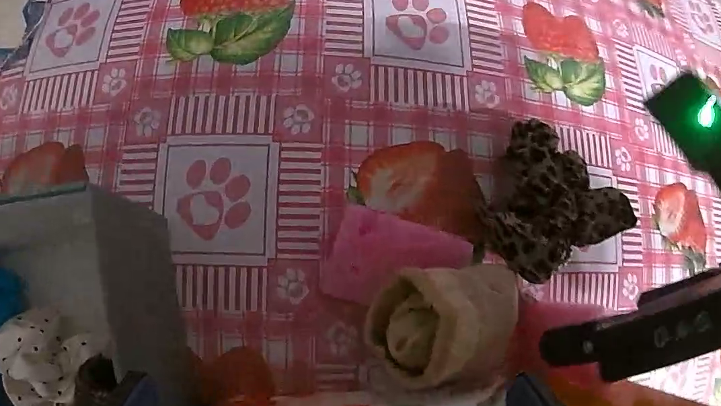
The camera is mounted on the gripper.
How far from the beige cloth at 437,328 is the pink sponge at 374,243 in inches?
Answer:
2.3
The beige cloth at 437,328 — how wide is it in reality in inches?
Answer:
2.0
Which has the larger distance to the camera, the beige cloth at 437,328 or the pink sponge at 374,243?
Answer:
pink sponge
